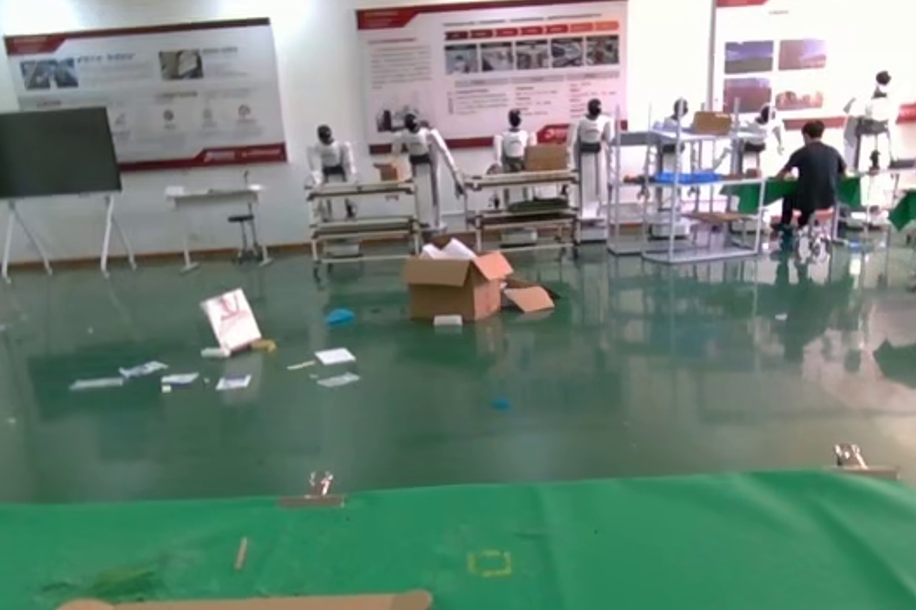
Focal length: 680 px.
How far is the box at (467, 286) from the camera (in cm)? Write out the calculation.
Actual size ≈ 58.7 cm
Opposite edges: (409, 290), (500, 285)
Apparent size = √((500 - 409)² + (290 - 285)²) = 91 px
Depth = focal length · actual size / apparent size = 680 · 58.7 / 91 = 438.6 cm
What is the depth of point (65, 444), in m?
2.942
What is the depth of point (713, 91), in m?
6.289
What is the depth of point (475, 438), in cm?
288.3
